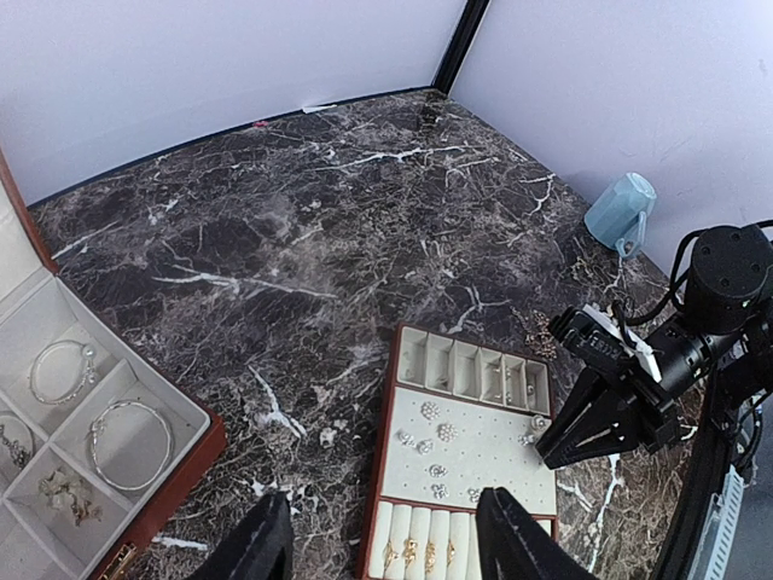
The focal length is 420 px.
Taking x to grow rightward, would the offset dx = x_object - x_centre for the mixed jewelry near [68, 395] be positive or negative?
negative
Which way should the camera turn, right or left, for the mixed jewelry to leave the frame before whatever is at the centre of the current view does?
right
